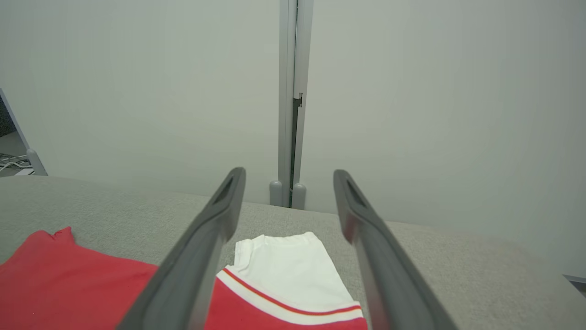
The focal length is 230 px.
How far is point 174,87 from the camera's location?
1.934 ft

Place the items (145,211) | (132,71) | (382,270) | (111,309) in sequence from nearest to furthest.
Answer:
(382,270) → (111,309) → (145,211) → (132,71)

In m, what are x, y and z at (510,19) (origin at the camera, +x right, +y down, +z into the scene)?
(0.418, -0.272, 0.401)

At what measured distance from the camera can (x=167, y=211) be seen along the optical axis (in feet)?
1.185

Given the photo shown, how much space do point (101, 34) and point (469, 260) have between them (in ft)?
2.978

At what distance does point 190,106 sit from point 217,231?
24.06 inches

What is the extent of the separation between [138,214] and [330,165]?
0.444m

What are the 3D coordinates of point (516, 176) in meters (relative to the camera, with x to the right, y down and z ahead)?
(0.558, 0.037, 0.532)

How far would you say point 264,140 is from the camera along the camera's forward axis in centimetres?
61.3

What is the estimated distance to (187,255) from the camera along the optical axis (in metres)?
0.064

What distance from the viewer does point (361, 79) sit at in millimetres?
501

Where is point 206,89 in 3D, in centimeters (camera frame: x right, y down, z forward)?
(-21.9, -18.8, 57.6)

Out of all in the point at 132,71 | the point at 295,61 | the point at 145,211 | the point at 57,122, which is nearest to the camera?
the point at 145,211

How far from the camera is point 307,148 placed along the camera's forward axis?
60.4 centimetres

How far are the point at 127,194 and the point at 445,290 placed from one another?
0.512 m

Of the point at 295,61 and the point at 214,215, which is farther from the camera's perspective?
the point at 295,61

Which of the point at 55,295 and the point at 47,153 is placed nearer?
the point at 55,295

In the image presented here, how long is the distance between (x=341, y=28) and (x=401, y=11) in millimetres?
118

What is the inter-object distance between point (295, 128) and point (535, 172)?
0.601 meters

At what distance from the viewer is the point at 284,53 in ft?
1.661

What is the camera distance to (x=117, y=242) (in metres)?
0.287

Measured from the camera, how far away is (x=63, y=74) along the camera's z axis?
63.2 cm

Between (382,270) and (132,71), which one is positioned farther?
(132,71)
